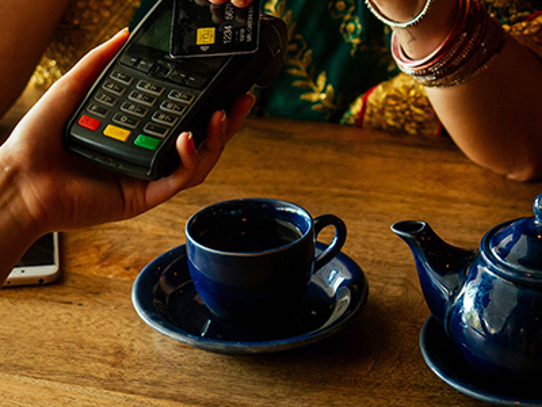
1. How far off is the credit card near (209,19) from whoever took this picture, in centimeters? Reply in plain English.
The camera is 99.1 centimeters from the credit card near (209,19).
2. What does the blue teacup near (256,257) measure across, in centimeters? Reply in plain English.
Around 10.4 centimeters, I'd say.
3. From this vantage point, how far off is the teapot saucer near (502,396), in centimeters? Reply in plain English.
Somewhere near 84.8 centimeters.
